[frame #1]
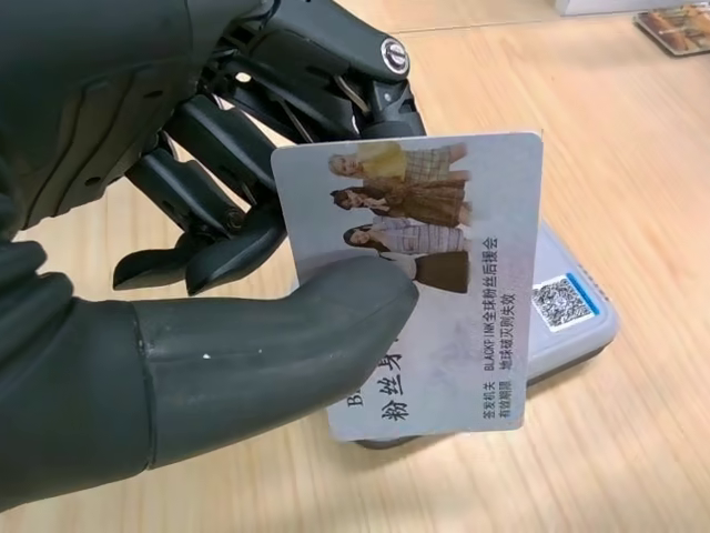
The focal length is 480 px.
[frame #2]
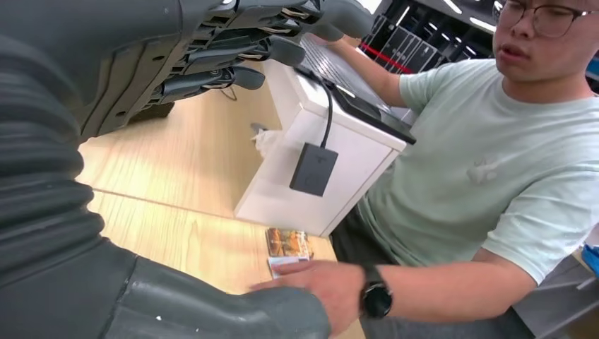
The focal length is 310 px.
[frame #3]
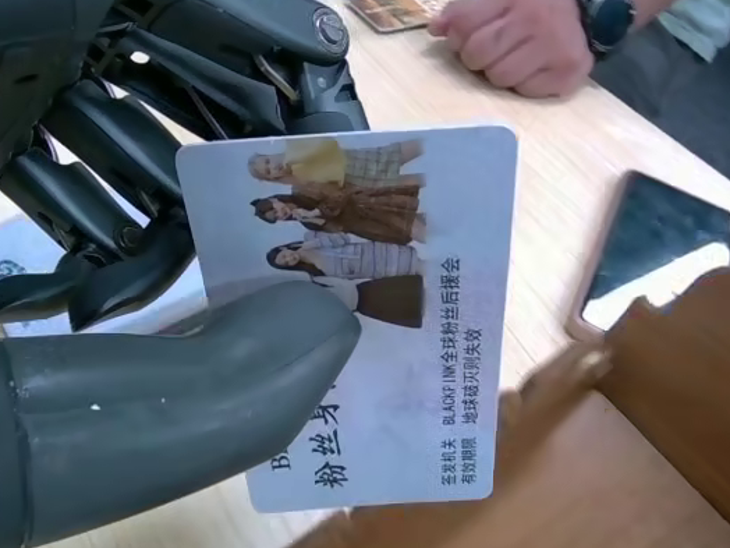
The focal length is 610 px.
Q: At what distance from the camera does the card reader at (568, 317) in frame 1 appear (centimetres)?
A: 19.2 centimetres
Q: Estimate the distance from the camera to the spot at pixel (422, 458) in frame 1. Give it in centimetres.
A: 18.6 centimetres
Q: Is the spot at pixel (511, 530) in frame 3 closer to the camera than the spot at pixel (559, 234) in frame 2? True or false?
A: true
